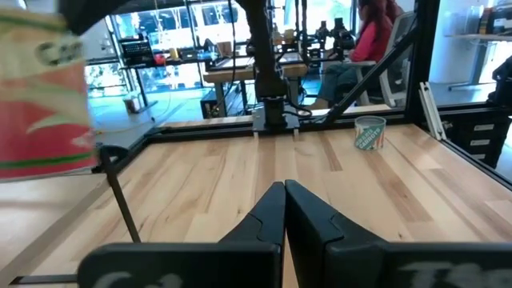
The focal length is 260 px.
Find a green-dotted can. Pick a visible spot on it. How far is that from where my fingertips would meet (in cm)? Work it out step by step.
Where the fingertips would meet: at (282, 191), depth ≈ 11.0 cm
Green-dotted can: at (370, 124), depth ≈ 56.1 cm
Ahead = object depth − fingertip depth = 56.1 − 11.0 = 45.1 cm
Right of the fingertips ≈ 23.4 cm
Down from the fingertips ≈ -6.7 cm
Distance = √(ahead² + right² + down²) = √(45.1² + 23.4² + (-6.7)²) = 51.2 cm
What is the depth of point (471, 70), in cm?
333.1
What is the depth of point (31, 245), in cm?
18.0
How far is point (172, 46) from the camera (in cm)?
362.6
